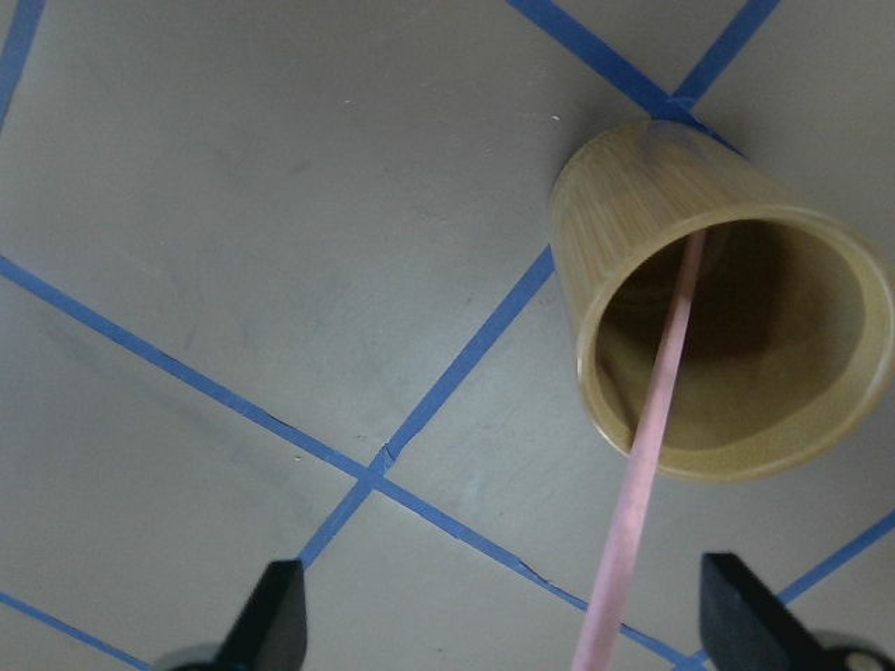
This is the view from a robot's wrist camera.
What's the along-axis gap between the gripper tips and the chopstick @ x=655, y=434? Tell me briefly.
Along the tool axis, the chopstick @ x=655, y=434 sits beyond the tool tip by 2.5 cm.
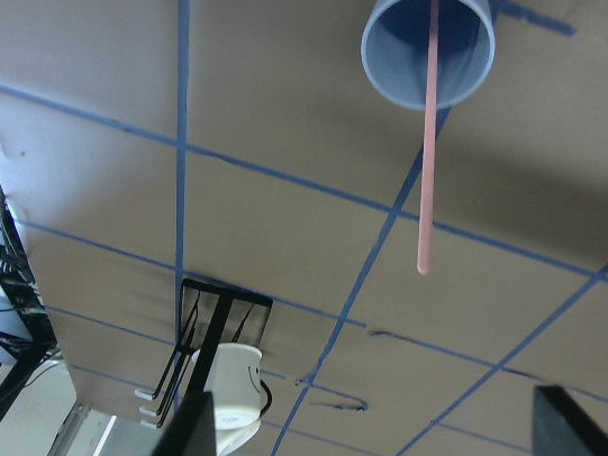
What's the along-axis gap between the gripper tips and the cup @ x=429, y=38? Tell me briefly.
Along the tool axis, the cup @ x=429, y=38 sits beyond the tool tip by 20.1 cm.
